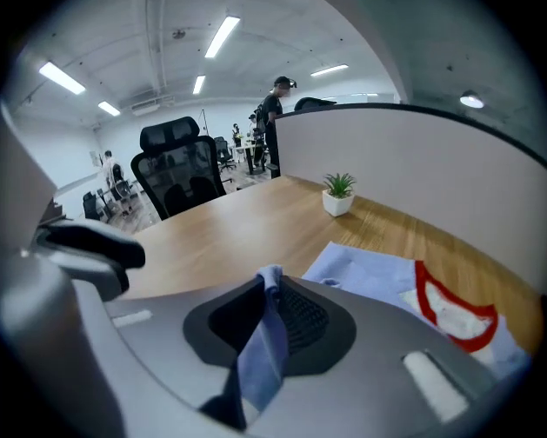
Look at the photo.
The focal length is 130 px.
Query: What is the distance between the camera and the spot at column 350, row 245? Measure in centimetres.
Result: Close to 19.8 cm.
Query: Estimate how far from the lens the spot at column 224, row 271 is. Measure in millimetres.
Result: Somewhere near 184 mm.
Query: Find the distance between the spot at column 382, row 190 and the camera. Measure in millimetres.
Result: The depth is 272 mm.
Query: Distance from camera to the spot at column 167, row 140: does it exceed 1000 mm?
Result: no
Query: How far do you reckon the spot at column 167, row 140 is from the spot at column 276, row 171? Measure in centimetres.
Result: ~88.0 cm
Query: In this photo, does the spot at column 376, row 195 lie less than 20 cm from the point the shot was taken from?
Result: no
